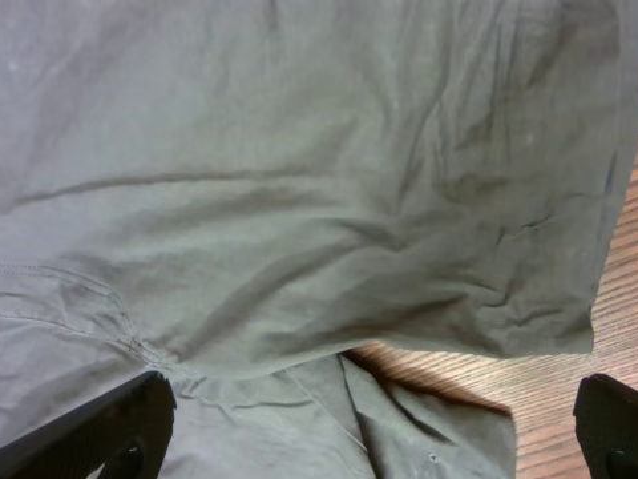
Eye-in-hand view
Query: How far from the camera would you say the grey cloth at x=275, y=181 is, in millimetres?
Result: 250
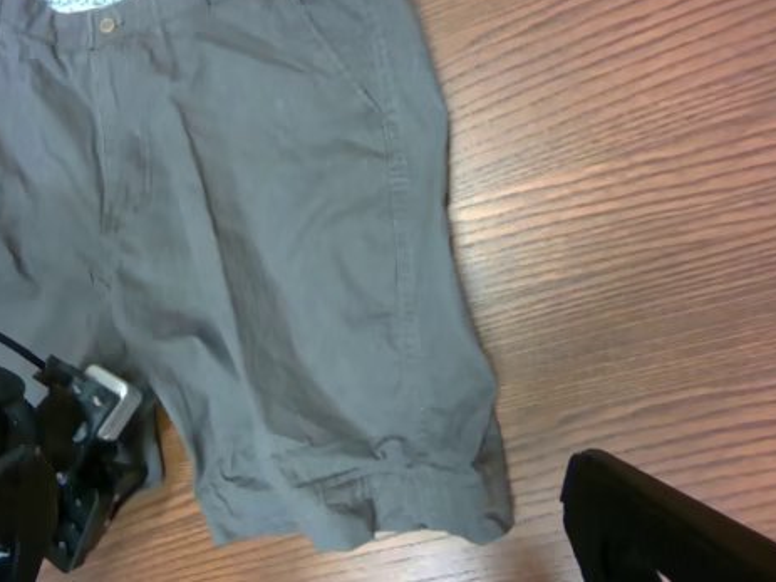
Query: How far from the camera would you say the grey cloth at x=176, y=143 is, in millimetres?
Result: 469
